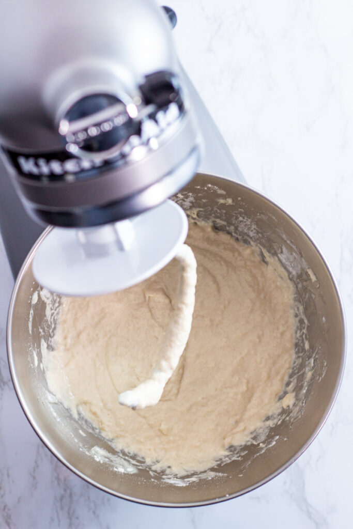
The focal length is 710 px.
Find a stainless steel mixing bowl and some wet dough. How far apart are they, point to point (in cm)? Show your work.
Stainless steel mixing bowl: at (304, 375), depth ≈ 49.4 cm
Wet dough: at (206, 367), depth ≈ 51.3 cm
Offset across the image ≈ 6.7 cm
Depth offset = 51.3 - 49.4 = 1.9 cm
Straight-line distance = sqrt(offset across the image^2 + depth offset^2) = sqrt(6.7^2 + 1.9^2) = 7.0 cm
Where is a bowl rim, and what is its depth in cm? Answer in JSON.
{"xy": [189, 503], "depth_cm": 44.3}
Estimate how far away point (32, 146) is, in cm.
29.2
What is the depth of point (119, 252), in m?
0.332
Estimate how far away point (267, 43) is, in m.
0.605
